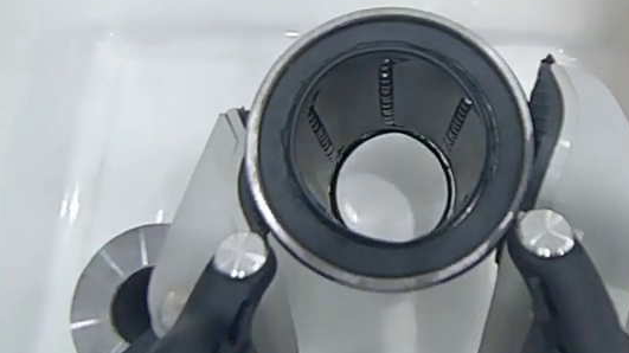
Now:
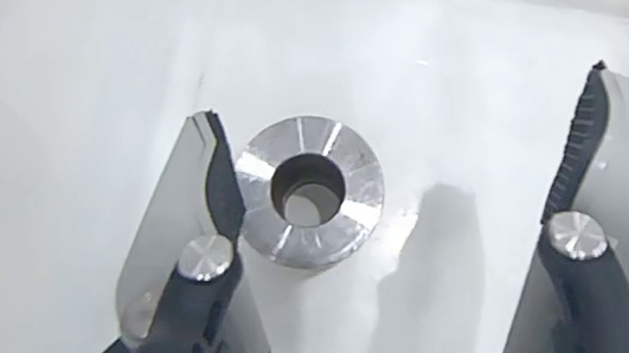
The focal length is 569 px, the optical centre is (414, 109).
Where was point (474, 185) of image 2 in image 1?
hidden
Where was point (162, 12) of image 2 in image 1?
[60, 103]
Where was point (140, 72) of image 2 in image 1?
[38, 170]
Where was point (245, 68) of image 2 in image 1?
[148, 151]
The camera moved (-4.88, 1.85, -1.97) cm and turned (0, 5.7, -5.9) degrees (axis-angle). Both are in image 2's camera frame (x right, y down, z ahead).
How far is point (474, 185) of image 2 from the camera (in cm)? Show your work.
Same point in image 1: hidden, so can't triangulate
Estimated depth ≈ 19.7 cm
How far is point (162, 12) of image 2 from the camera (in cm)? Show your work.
Same point in image 1: (60, 103)
Lens distortion: small
With the camera's turn undone = (60, 103) rotated by (0, -5.7, 5.9) degrees = (-21, 61)
Shift in x = -21 - 162 = -183 px
Pixels from centre = -21 - 414 = -435 px
Depth = (focal length * move right - pixels from centre * move ahead) / shift = (569 * (-4.88) - (-435) * (-1.97)) / (-183) = (-2776.72 - 856.95) / (-183) = -3633.67 / (-183) = 19.9 cm
